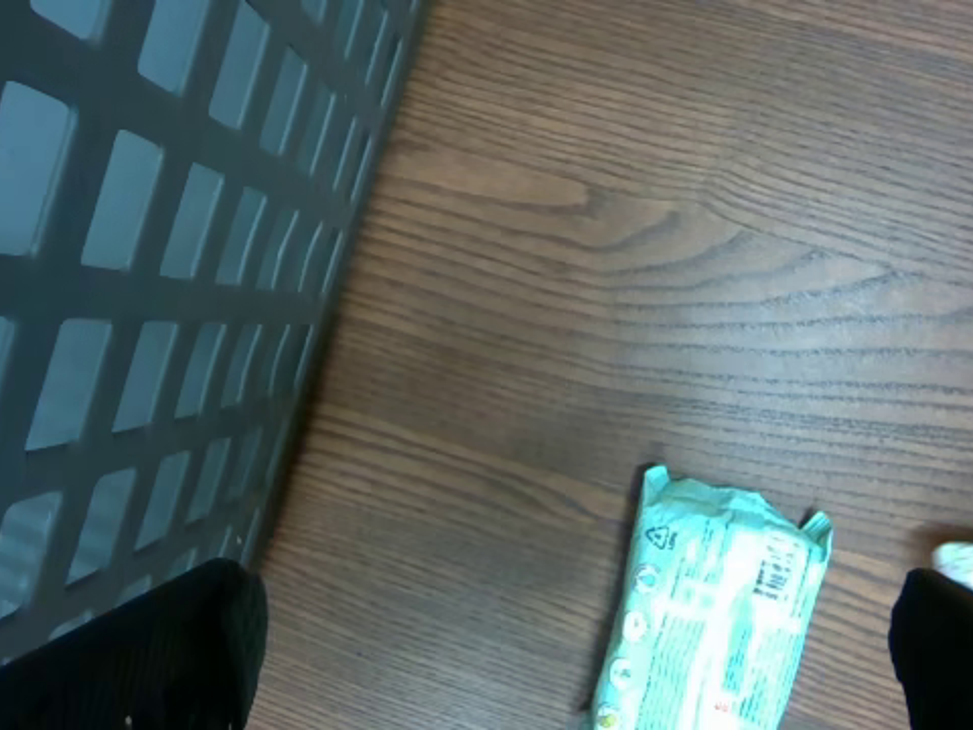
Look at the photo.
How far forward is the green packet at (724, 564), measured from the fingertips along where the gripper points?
about 12.7 cm
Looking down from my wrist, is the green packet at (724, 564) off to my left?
no
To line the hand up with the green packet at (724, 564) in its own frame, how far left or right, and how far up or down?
right by 6.2 cm; down by 11.2 cm
